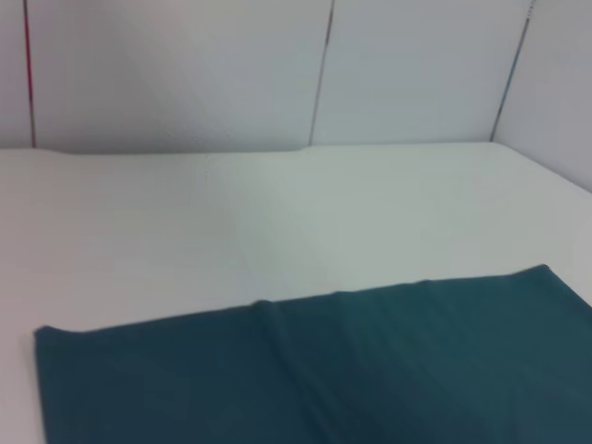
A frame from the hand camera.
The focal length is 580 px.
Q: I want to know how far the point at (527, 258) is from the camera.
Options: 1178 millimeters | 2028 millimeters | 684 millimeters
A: 684 millimeters
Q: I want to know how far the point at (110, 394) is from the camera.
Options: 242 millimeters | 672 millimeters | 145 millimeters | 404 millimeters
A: 404 millimeters
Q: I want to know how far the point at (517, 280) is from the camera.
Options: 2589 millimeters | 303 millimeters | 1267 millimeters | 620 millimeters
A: 620 millimeters
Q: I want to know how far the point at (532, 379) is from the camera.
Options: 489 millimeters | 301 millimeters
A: 489 millimeters
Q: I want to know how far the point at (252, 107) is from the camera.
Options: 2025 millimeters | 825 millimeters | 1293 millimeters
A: 825 millimeters
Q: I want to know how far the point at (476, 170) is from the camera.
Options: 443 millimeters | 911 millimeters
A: 911 millimeters
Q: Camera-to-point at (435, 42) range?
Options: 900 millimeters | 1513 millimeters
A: 900 millimeters
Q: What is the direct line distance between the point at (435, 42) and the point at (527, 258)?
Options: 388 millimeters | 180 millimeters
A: 388 millimeters
